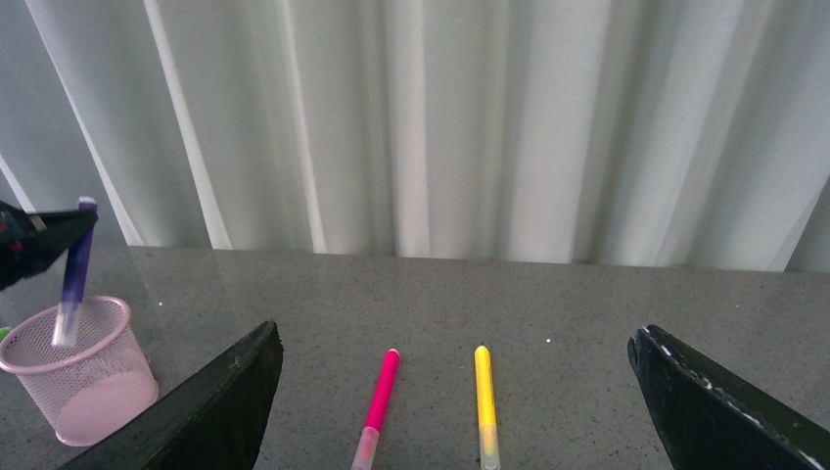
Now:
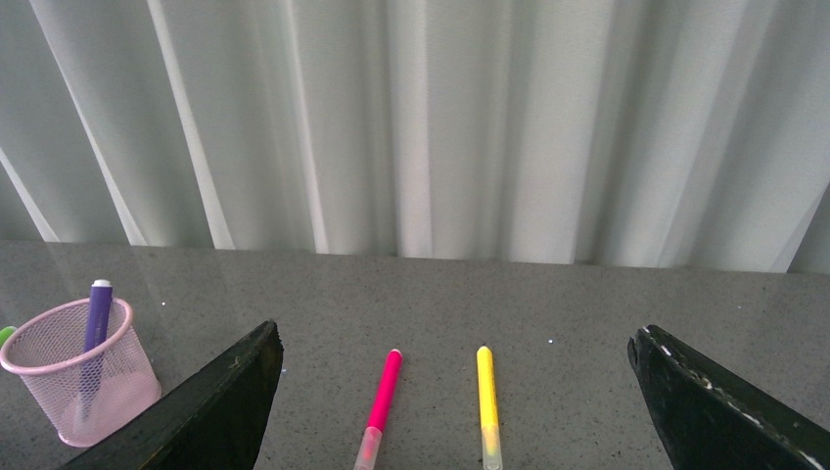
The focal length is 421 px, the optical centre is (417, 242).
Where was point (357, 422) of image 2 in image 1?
[355, 422]
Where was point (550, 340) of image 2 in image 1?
[548, 339]
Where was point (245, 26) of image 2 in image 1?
[242, 26]
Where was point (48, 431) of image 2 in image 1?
[44, 432]
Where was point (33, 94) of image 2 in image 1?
[30, 94]
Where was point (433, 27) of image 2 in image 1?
[430, 27]
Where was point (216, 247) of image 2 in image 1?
[214, 247]
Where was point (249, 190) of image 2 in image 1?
[246, 190]
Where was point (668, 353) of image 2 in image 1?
on the gripper
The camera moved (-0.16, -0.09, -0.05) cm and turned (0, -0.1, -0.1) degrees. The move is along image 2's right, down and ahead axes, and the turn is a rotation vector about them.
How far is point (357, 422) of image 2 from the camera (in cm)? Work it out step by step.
Match in image 1: (355, 422)
Lens distortion: small
With the camera's turn undone = (355, 422) rotated by (0, 0.1, 0.1) degrees = (355, 422)
Shift in x = 355 − 357 = -2 px, too small to triangulate
Depth ≈ 38.5 cm
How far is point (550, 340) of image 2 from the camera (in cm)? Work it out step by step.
Match in image 1: (548, 339)
Lens distortion: small
With the camera's turn undone = (548, 339) rotated by (0, 0.1, 0.1) degrees = (549, 339)
Shift in x = 549 − 550 = -1 px, too small to triangulate
Depth ≈ 47.3 cm
